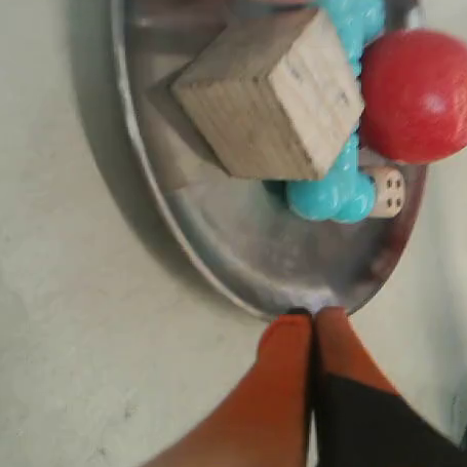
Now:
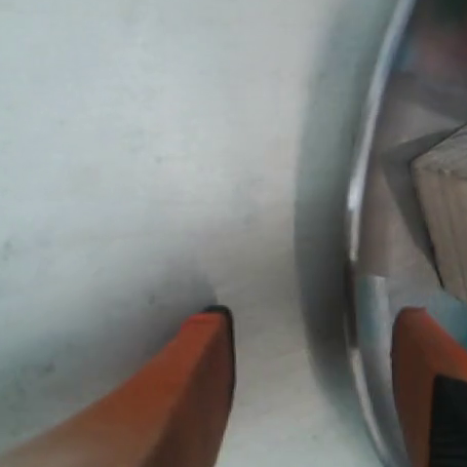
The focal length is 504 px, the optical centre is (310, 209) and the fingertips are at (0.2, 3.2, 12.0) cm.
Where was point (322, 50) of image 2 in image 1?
[68, 17]
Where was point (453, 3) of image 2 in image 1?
out of view
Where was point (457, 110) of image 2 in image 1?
[191, 43]
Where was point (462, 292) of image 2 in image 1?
[241, 170]
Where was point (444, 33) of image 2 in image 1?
out of view
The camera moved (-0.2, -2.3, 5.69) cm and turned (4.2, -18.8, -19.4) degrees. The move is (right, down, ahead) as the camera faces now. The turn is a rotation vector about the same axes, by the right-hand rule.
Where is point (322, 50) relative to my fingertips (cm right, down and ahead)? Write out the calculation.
In image 1: (68, 17)
Lens distortion: small, but there's too little parallax to triangulate reliably
Depth ~ 12.6 cm
Right of the camera = (x - centre x) * depth / focal length = (322 - 310) * 12.6 / 504 = 0.3 cm
Down from the camera = (y - centre y) * depth / focal length = (50 - 209) * 12.6 / 504 = -4.0 cm
From the fingertips = (right, down, depth) - fingertips = (0.3, -4.0, 12.6) - (0.2, 3.2, 12.0) = (0.1, -7.2, 0.6) cm
Is that point where the fingertips would close? no
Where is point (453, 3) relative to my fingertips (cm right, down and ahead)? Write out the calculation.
In image 1: out of view, so can't triangulate
Depth ~ 13.8 cm
Right of the camera = (x - centre x) * depth / focal length = (453 - 310) * 13.8 / 504 = 3.9 cm
Down from the camera = (y - centre y) * depth / focal length = (3 - 209) * 13.8 / 504 = -5.6 cm
From the fingertips = (right, down, depth) - fingertips = (3.9, -5.6, 13.8) - (0.2, 3.2, 12.0) = (3.7, -8.8, 1.8) cm
Is that point where the fingertips would close? no
